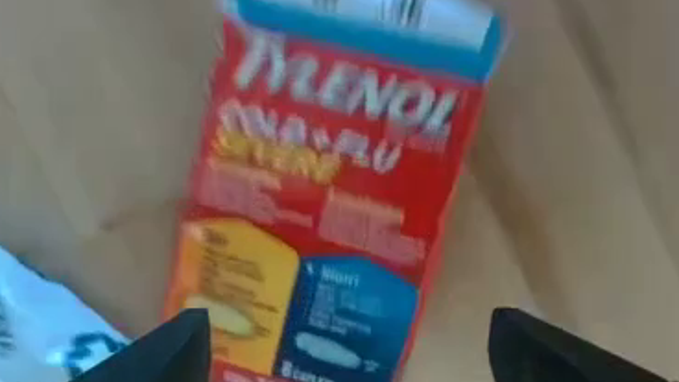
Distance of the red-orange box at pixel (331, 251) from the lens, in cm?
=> 18.1
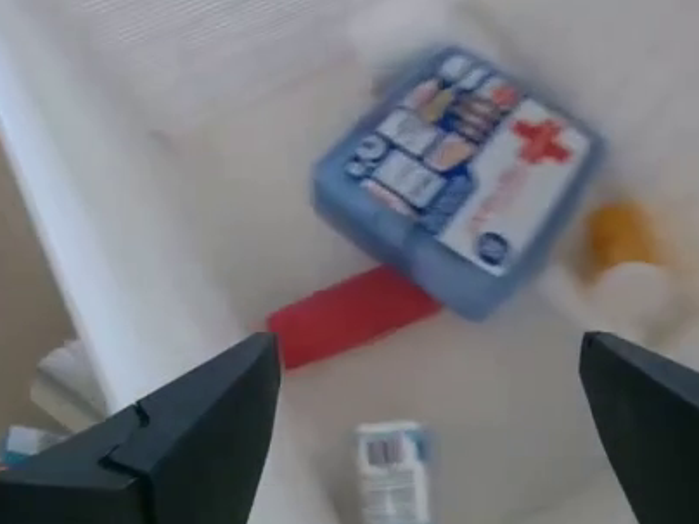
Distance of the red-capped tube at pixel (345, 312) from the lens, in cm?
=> 35.4
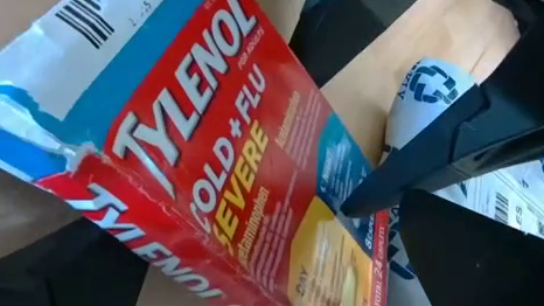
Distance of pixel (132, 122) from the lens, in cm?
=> 6.6
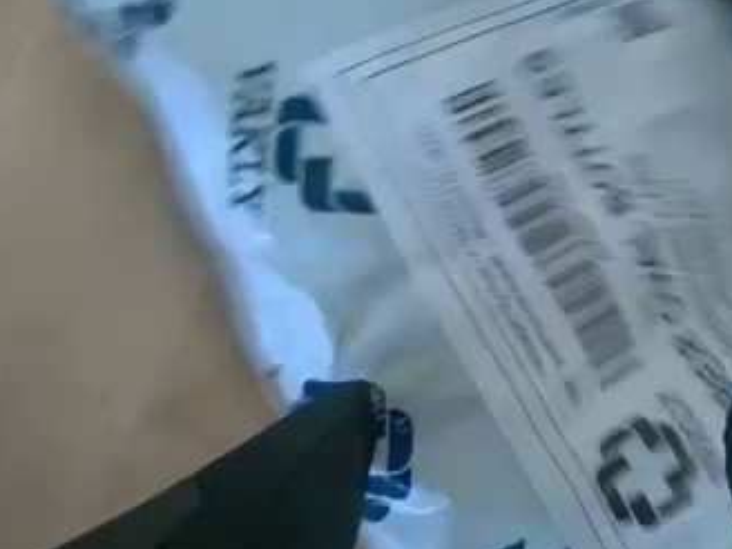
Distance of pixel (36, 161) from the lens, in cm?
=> 14.4
